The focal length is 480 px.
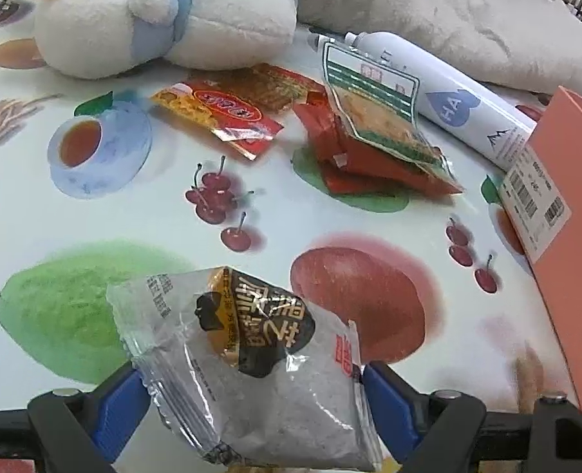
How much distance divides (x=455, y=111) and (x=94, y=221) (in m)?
0.335

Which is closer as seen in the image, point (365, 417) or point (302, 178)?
point (365, 417)

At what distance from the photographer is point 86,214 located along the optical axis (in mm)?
259

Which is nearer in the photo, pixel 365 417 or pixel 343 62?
pixel 365 417

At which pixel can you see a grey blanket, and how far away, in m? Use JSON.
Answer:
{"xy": [485, 8], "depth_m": 0.613}

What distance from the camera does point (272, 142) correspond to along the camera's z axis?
0.359 metres

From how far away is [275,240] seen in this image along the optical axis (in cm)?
28.9

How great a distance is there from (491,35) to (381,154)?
0.386 metres

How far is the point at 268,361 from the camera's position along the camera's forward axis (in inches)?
5.44

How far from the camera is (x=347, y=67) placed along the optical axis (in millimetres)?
408

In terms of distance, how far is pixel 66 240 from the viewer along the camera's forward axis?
0.793 ft

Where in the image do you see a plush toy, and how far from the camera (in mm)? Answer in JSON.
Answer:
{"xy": [169, 14], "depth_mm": 325}

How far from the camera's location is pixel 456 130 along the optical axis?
439mm

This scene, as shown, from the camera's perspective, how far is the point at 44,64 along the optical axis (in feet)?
1.164

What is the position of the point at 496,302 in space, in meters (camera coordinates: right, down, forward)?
(0.141, 0.044, 0.307)

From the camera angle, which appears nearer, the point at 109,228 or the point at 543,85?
the point at 109,228

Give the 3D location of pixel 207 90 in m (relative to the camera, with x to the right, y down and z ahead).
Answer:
(-0.065, -0.117, 0.370)

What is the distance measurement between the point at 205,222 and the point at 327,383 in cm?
16.6

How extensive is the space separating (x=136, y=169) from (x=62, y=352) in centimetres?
14.0

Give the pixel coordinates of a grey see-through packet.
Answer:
[253,368]

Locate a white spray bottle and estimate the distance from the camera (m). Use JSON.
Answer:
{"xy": [459, 104], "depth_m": 0.424}
